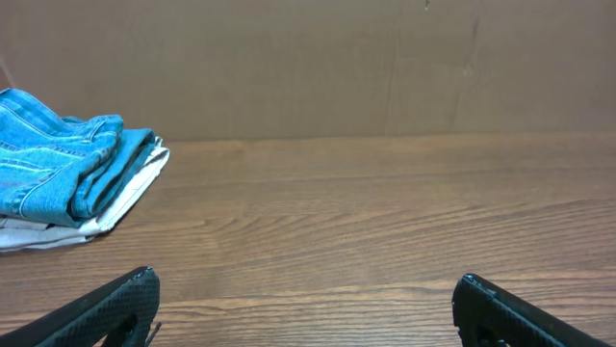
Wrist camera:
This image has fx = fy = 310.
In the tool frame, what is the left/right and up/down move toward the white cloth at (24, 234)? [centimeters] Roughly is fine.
31 cm to the left, 13 cm down.

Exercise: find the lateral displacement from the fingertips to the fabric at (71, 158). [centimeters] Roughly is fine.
29 cm to the left.

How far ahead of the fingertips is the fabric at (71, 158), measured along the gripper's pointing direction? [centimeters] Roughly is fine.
About 28 cm.

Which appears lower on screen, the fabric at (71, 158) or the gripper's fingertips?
The gripper's fingertips.

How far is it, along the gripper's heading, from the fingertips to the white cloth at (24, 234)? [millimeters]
About 199 mm.

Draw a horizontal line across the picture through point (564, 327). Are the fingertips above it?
Yes.

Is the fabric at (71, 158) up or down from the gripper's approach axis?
Down.

